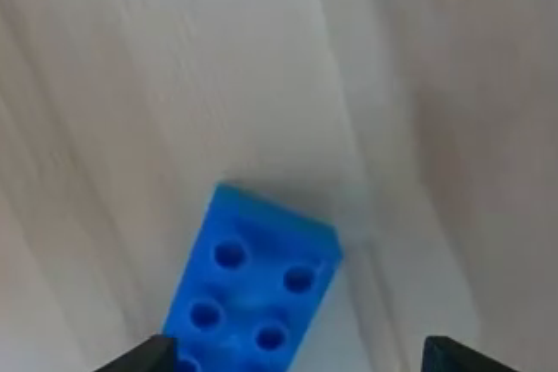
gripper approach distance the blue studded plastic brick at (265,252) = 30 mm
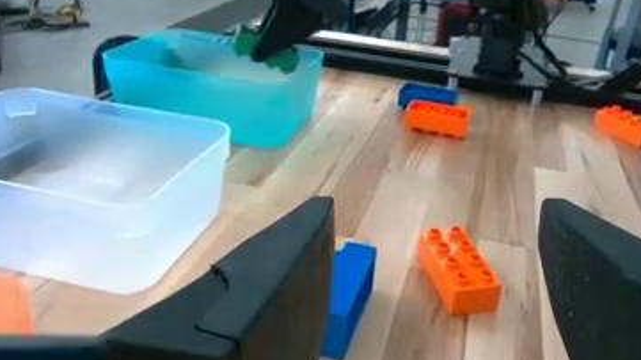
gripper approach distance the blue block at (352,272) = 187 mm
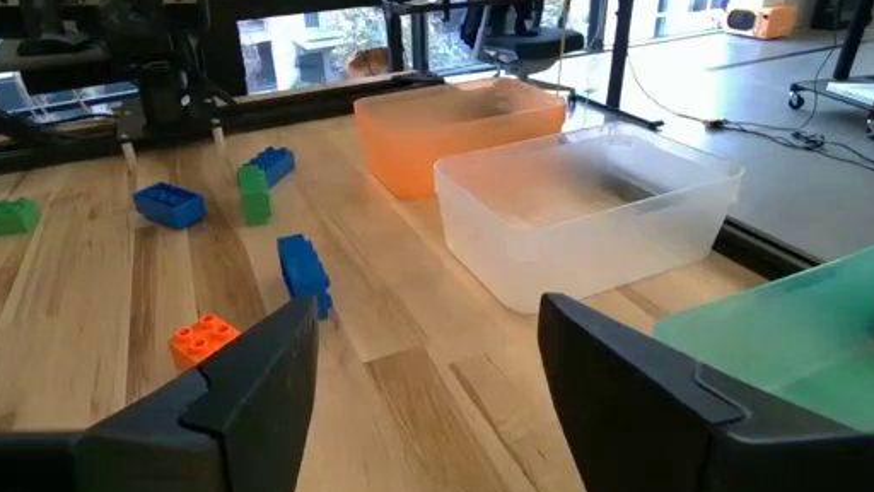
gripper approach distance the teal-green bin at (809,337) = 152 mm
